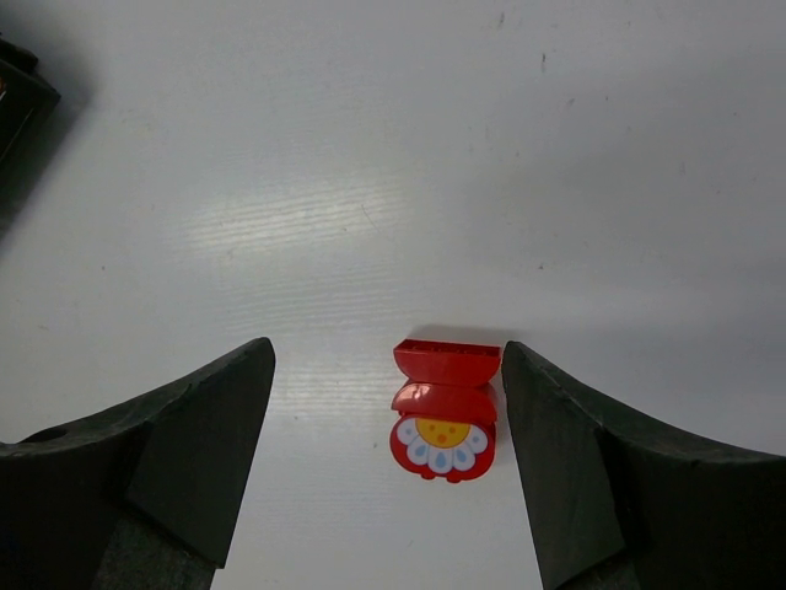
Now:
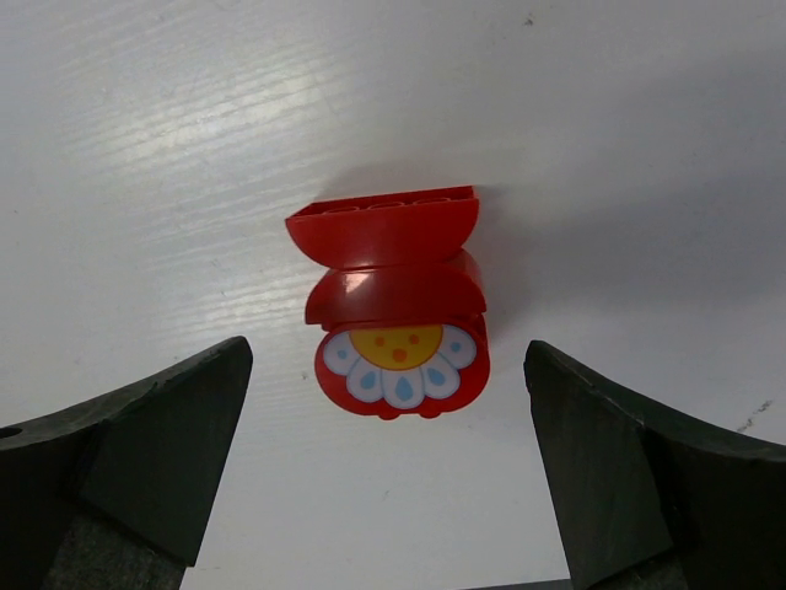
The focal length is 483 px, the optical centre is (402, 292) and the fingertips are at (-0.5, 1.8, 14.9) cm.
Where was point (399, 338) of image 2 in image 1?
[443, 428]
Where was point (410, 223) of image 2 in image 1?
[461, 363]
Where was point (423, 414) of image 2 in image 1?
[449, 479]
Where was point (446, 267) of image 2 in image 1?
[477, 391]
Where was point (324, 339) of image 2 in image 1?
[399, 421]
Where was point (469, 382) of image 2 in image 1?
[480, 463]
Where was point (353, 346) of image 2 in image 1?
[416, 427]
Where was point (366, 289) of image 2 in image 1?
[430, 395]
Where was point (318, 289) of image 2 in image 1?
[402, 391]
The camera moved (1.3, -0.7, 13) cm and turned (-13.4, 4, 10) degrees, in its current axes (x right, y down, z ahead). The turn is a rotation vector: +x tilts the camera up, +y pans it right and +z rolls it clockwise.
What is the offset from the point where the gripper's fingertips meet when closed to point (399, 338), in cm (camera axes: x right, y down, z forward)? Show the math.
In image 1: (443, 428)
Lens distortion: small
Without the rotation = (443, 428) rotated by (13.4, -4, -10) degrees = (421, 306)
Shift in y = 306 - 338 = -32 px
Pixels from centre = 306 - 292 = 14 px
Depth = (focal length × move down - pixels from centre × move ahead) / shift = (483 × (-0.7) - 14 × 13) / (-32) = (-338.1 - 182) / (-32) = -520.1 / (-32) = 16.3 cm
Right of the camera = (x - centre x) × depth / focal length = (399 - 402) × 16.3 / 483 = -0.1 cm
Down from the camera = (y - centre y) × depth / focal length = (338 - 292) × 16.3 / 483 = 1.6 cm
Offset = (right, down, depth) - fingertips = (-0.1, 1.6, 16.3) - (-0.5, 1.8, 14.9) = (0.4, -0.2, 1.4) cm
Would the fingertips close on that exact spot? maybe
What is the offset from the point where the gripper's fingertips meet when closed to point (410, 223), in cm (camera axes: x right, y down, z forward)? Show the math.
In image 1: (461, 363)
Lens distortion: small
Without the rotation = (461, 363) rotated by (13.4, -4, -10) degrees = (428, 242)
Shift in y = 242 - 223 = 19 px
Pixels from centre = 242 - 292 = -50 px
Depth = (focal length × move down - pixels from centre × move ahead) / shift = (483 × (-0.7) - (-50) × 13) / 19 = (-338.1 - (-650)) / 19 = 311.9 / 19 = 16.4 cm
Right of the camera = (x - centre x) × depth / focal length = (410 - 402) × 16.4 / 483 = 0.3 cm
Down from the camera = (y - centre y) × depth / focal length = (223 - 292) × 16.4 / 483 = -2.3 cm
Offset = (right, down, depth) - fingertips = (0.3, -2.3, 16.4) - (-0.5, 1.8, 14.9) = (0.8, -4.1, 1.5) cm
Would the fingertips close on that exact spot? no
